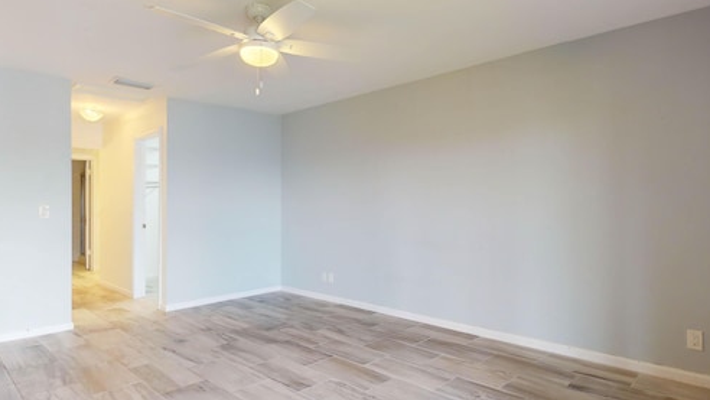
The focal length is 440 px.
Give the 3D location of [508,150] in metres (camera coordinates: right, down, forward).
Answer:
(1.35, -0.43, 3.81)

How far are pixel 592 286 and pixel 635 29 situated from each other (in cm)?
191

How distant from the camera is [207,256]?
546 cm

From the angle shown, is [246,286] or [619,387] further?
[246,286]

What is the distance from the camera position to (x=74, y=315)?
487 cm

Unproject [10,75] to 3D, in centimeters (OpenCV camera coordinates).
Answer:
(-317, -114, 408)

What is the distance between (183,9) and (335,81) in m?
1.92

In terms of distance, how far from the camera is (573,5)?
2.83m

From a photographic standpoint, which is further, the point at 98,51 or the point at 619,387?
the point at 98,51

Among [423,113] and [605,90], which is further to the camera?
[423,113]

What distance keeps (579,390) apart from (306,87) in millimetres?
3749

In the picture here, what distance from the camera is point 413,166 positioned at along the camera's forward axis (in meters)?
4.59

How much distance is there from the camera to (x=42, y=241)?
424cm

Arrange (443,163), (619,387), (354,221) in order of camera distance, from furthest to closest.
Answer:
(354,221), (443,163), (619,387)

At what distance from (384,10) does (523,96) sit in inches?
60.0

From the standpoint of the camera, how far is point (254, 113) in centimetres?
601

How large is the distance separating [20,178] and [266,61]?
114 inches

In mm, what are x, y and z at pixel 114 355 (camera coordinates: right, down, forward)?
(-1953, 1268, 3581)

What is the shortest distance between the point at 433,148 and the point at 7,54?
381 cm

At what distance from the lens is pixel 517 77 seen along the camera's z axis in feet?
12.4

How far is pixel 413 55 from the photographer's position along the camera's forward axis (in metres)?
3.79

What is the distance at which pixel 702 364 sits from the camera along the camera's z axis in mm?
2850

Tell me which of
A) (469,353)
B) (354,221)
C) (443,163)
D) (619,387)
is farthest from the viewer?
(354,221)
